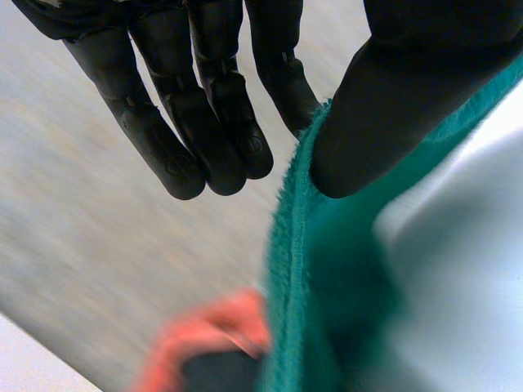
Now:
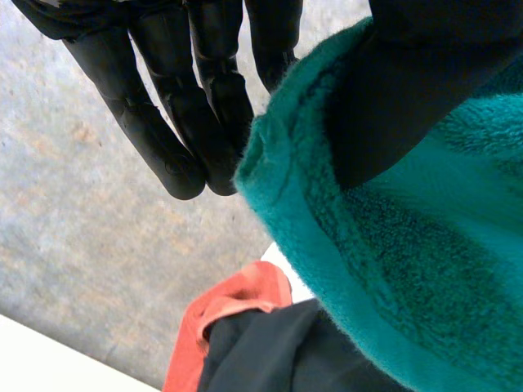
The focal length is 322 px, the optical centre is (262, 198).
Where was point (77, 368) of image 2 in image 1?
[51, 371]
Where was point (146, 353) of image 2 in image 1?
[126, 366]
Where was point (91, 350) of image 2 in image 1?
[70, 354]
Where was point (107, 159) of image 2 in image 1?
[118, 162]
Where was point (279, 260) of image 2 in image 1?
hidden
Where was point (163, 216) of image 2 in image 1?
[165, 226]
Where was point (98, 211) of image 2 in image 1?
[101, 211]
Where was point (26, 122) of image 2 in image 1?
[47, 116]
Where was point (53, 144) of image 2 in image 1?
[69, 139]
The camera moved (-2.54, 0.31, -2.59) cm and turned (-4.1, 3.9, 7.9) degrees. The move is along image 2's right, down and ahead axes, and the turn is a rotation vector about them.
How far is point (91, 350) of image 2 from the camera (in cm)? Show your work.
Match in image 1: (70, 354)
Lens distortion: small
With the camera's turn undone = (70, 354) rotated by (4.1, -3.9, -7.9) degrees = (69, 358)
Parallax in x = 69 - 91 = -22 px
Pixels from centre = 69 - 262 = -193 px
Depth = (focal length × move right - pixels from centre × move ahead) / parallax = (322 × (-2.54) - (-193) × (-2.59)) / (-22) = (-817.88 - 499.87) / (-22) = -1317.75 / (-22) = 59.9 cm
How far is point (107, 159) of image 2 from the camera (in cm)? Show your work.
Match in image 1: (118, 162)
Lens distortion: small
With the camera's turn undone = (118, 162) rotated by (4.1, -3.9, -7.9) degrees = (84, 160)
Parallax in x = 84 - 107 = -23 px
Pixels from centre = 84 - 262 = -178 px
Depth = (focal length × move right - pixels from centre × move ahead) / parallax = (322 × (-2.54) - (-178) × (-2.59)) / (-23) = (-817.88 - 461.02) / (-23) = -1278.9 / (-23) = 55.6 cm
